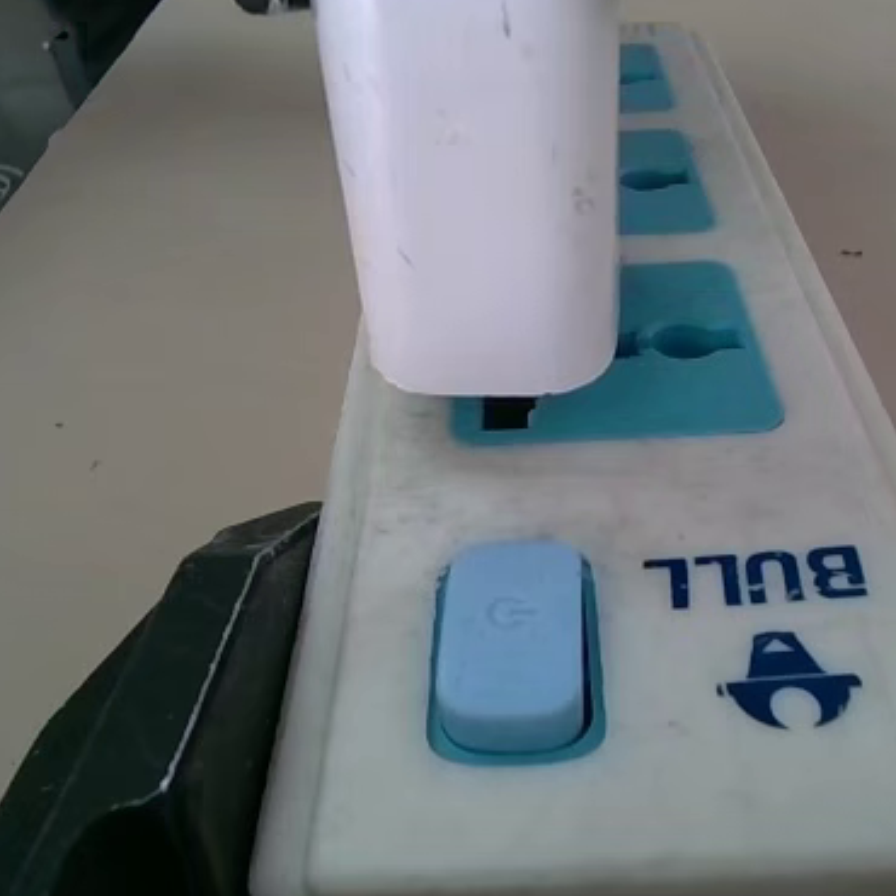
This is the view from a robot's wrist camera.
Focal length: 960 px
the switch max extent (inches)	0.7
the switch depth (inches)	2.7
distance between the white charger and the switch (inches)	1.4
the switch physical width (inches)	0.4
